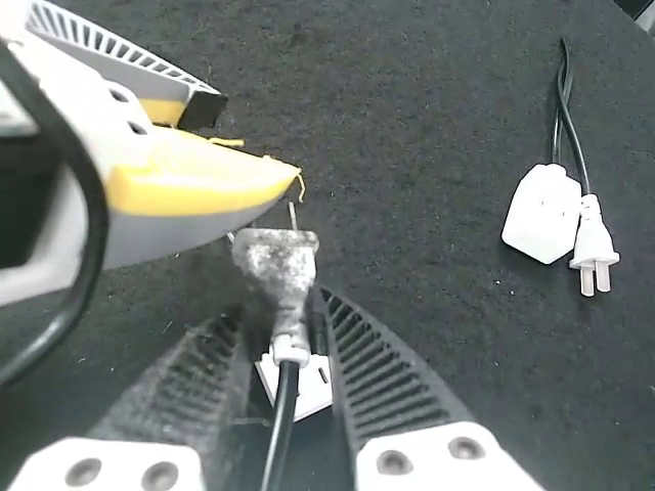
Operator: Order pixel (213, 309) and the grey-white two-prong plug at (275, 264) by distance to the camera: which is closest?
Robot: The grey-white two-prong plug at (275, 264).
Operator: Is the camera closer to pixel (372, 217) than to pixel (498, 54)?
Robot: Yes.
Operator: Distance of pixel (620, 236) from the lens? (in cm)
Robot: Approx. 26.5 centimetres.
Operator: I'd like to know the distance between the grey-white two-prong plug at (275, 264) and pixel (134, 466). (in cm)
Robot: Approx. 5.6 centimetres.
